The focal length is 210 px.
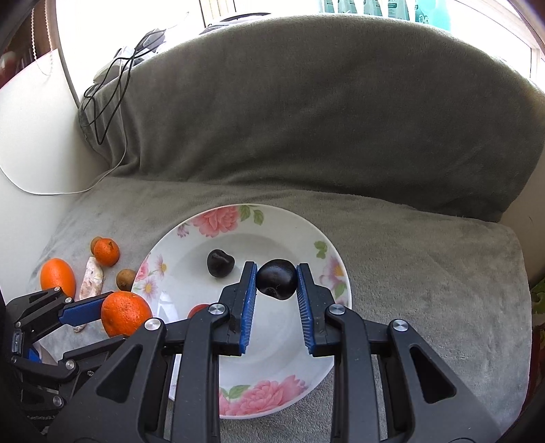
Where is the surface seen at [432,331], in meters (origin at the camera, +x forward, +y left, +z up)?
(0.117, -0.128, -0.091)

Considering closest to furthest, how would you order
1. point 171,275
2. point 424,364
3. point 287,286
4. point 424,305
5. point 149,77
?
point 424,364 → point 287,286 → point 424,305 → point 171,275 → point 149,77

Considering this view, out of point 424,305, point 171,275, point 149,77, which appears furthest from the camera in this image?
point 149,77

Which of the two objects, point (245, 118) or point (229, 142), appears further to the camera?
point (229, 142)

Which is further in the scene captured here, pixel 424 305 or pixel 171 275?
pixel 171 275

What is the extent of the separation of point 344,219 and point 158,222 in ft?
0.741

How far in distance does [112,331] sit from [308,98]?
0.820ft

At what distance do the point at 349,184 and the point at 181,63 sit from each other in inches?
9.83

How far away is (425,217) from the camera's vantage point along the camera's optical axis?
7.46 inches

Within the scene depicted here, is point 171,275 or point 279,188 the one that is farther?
point 279,188

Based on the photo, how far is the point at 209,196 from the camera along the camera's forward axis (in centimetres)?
25.9

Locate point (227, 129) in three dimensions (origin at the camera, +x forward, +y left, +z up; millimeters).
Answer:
(239, 56, 113)

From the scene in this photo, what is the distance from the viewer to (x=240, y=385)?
0.109 meters

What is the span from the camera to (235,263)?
0.188m

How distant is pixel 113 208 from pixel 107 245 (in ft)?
0.387

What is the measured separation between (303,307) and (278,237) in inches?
3.86

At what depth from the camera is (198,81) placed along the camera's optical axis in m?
0.196

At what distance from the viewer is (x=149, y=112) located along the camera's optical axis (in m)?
0.250

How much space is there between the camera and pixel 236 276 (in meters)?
0.182

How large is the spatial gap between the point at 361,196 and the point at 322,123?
3.60 inches

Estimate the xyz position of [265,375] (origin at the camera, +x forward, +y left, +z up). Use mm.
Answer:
(114, 5, -103)

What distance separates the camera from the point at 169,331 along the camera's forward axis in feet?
0.223

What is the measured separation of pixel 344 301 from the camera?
12.6 cm
